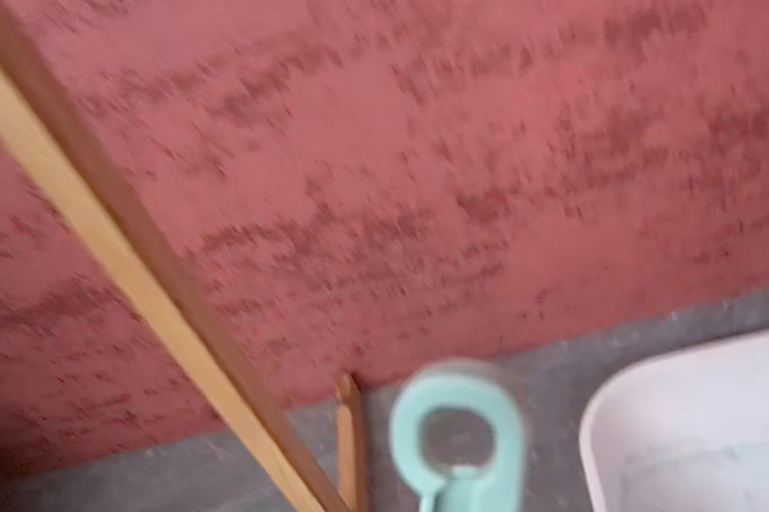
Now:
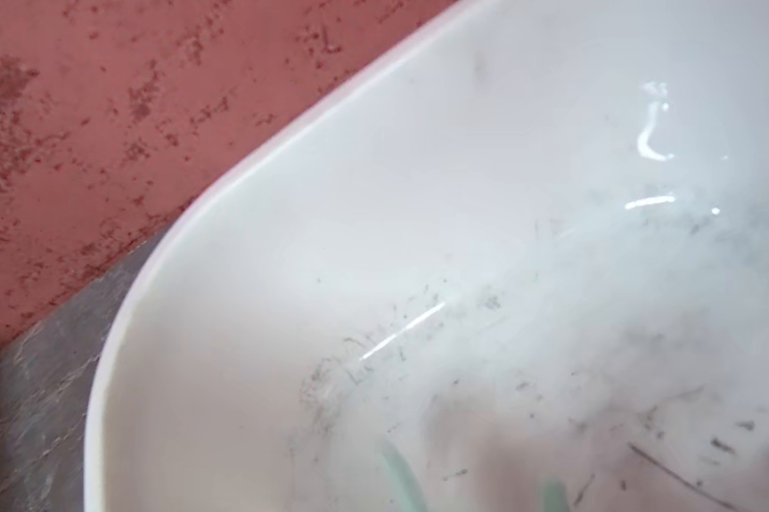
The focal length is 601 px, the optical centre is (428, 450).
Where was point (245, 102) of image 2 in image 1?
[586, 311]
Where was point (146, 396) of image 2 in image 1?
[591, 440]
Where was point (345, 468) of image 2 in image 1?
[638, 511]
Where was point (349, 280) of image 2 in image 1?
[673, 420]
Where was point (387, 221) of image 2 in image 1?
[706, 400]
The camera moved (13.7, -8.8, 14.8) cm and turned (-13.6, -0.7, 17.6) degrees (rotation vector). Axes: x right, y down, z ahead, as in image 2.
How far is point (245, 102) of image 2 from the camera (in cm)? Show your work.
Same point in image 1: (586, 311)
Lens distortion: small, but non-square pixels can throw off triangulation
Depth by eye: about 23.1 cm
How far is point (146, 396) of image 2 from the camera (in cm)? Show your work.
Same point in image 1: (591, 440)
Lens distortion: small
Corrected for the turn = (591, 440) rotated by (13.6, 0.7, -17.6) degrees = (572, 243)
Disparity in x = 572 - 146 = 426 px
Pixels from centre = 572 - 428 = 144 px
Depth = (focal length * move right - pixels from centre * move ahead) / disparity = (601 * 13.7 - 144 * 14.8) / 426 = (8233.7 - 2131.2) / 426 = 6102.5 / 426 = 14.3 cm
